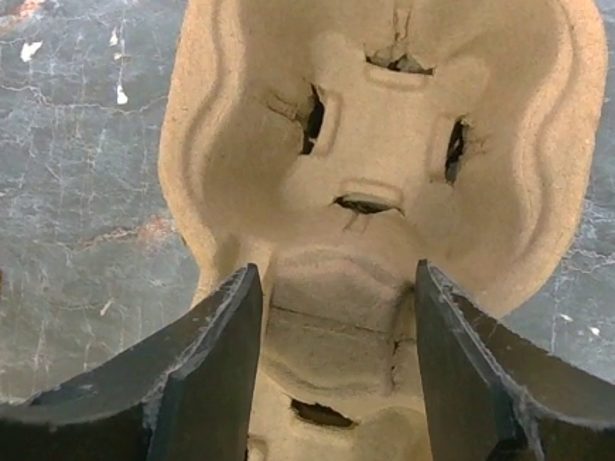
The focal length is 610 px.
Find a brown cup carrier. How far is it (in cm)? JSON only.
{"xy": [385, 96], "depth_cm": 18.8}
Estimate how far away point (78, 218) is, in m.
0.248
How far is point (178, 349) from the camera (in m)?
0.093
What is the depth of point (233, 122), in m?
0.158
